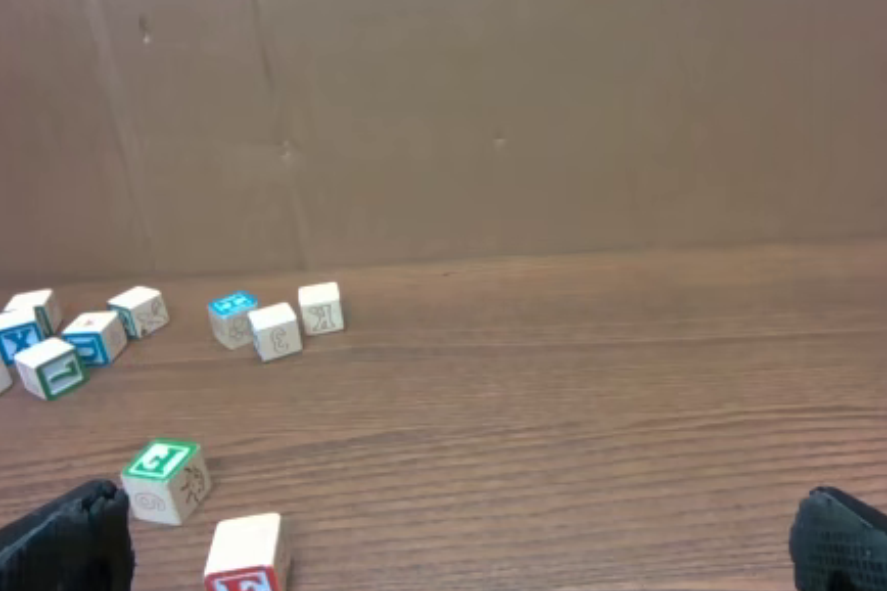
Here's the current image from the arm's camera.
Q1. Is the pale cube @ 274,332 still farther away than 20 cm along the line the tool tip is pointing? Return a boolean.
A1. true

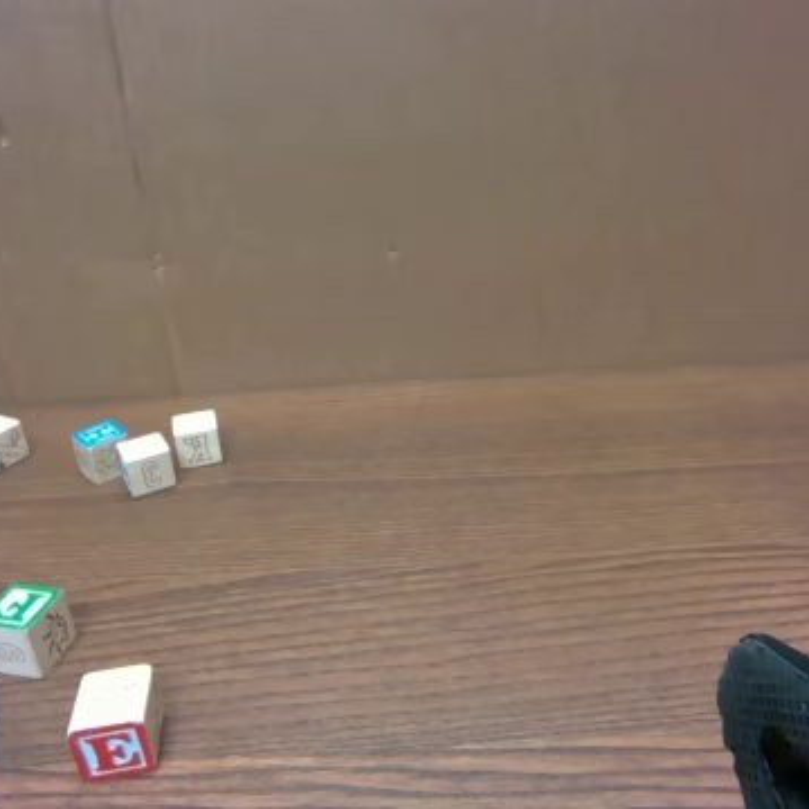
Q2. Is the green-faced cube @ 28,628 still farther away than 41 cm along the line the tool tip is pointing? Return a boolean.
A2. false

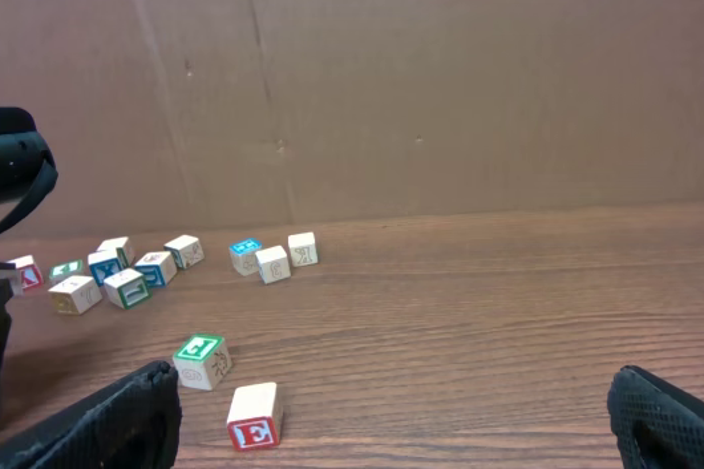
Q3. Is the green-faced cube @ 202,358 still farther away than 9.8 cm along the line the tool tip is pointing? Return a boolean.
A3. true

